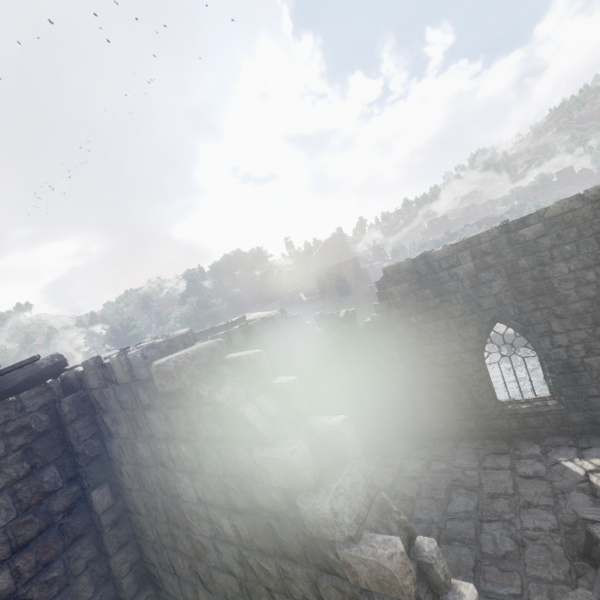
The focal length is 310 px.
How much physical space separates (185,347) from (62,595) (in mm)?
4082

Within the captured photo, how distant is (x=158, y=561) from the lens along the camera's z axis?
469 cm

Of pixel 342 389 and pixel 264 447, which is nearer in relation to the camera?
pixel 264 447

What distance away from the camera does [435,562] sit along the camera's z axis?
2711mm

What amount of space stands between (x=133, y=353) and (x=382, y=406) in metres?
11.2

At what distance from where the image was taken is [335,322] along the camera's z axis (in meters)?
13.0

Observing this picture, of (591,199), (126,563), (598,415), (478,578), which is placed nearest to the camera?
(126,563)

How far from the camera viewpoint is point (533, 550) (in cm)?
682

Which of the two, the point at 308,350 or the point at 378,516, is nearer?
the point at 378,516

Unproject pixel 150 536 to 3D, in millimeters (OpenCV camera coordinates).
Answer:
(-2287, 3610, 4695)

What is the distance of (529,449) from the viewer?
9.81 metres

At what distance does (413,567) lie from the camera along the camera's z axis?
8.86ft

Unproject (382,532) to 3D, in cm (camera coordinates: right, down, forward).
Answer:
(72, 203, 271)

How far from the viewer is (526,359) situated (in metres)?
26.6

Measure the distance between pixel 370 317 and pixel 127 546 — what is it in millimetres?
9866

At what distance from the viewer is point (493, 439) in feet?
35.7

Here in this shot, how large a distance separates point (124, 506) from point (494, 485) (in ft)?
30.9

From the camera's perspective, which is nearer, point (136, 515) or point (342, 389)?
point (136, 515)

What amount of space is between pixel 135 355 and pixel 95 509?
9.93 ft

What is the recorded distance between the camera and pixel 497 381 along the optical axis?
84.4 ft

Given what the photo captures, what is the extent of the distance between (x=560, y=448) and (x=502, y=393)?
53.5 feet

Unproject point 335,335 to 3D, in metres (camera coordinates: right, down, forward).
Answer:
(1.39, 1.43, 12.48)

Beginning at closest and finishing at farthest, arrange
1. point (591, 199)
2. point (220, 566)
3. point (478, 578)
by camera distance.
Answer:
point (220, 566) → point (478, 578) → point (591, 199)
